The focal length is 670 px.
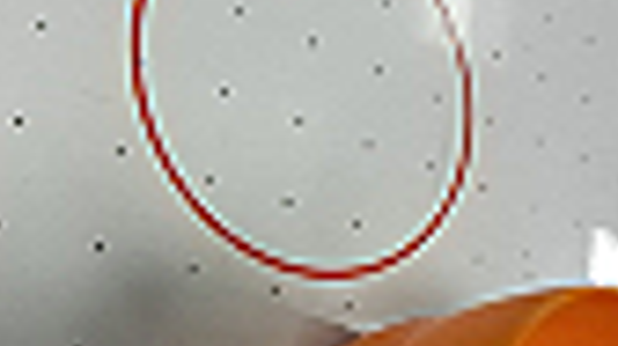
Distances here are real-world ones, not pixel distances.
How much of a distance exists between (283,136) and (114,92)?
0.051 m

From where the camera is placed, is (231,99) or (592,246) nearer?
(231,99)

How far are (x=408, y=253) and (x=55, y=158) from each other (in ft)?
0.367

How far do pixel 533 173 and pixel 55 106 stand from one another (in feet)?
0.562

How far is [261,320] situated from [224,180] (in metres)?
0.040

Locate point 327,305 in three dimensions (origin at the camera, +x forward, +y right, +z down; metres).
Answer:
(0.194, 0.005, 0.039)

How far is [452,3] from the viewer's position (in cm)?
24.5

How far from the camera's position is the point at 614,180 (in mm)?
277

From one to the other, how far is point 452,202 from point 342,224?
0.046 meters

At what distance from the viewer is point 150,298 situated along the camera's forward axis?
167 millimetres

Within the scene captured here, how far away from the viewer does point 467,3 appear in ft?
0.819

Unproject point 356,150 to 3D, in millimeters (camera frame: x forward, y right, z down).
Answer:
(210, 15, -7)

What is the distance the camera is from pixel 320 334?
19.1cm

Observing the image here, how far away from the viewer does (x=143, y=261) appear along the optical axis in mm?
168

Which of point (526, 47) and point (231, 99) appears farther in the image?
point (526, 47)

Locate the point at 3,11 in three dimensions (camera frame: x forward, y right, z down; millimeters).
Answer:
(161, -74, -39)

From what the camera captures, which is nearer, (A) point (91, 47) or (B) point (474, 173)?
(A) point (91, 47)

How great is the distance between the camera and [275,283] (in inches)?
7.36

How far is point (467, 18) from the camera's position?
248 millimetres

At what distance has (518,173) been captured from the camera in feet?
0.814

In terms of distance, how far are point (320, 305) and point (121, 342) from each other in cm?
5.9

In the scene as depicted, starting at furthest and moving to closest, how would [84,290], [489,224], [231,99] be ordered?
1. [489,224]
2. [231,99]
3. [84,290]

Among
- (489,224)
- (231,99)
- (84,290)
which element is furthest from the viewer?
(489,224)
